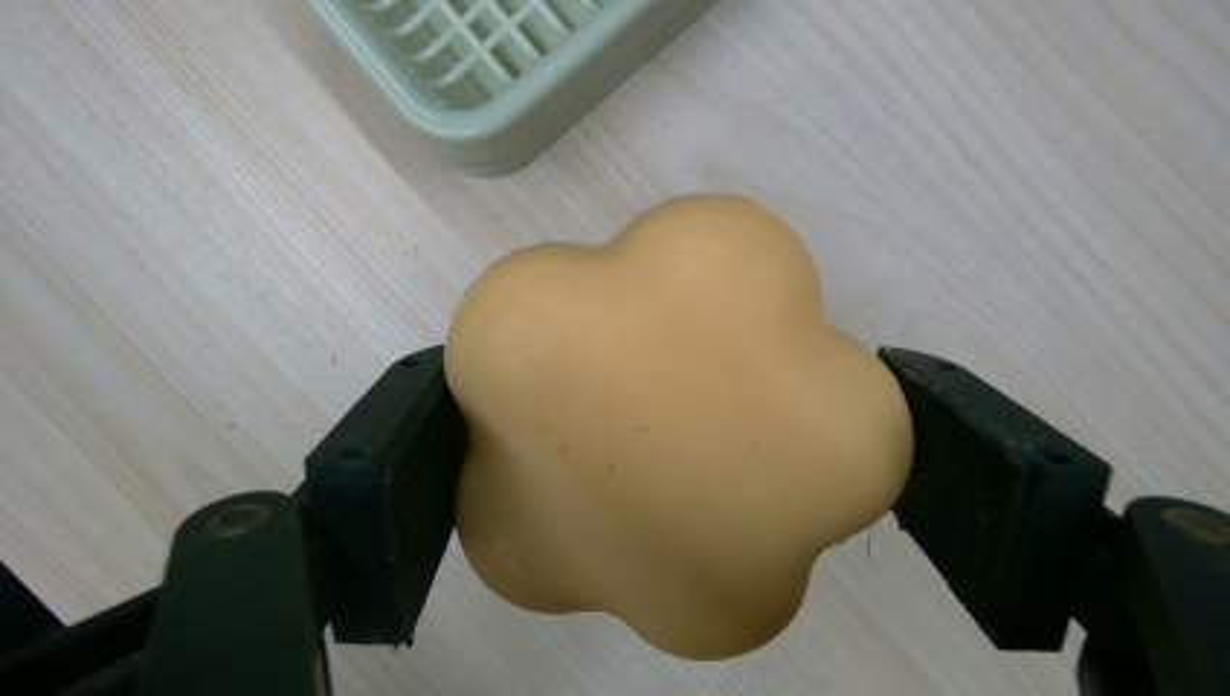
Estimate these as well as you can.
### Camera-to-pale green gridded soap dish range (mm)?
166 mm.

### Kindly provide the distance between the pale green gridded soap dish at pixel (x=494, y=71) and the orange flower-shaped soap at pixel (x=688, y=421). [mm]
133 mm.

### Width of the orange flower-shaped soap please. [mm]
55 mm.

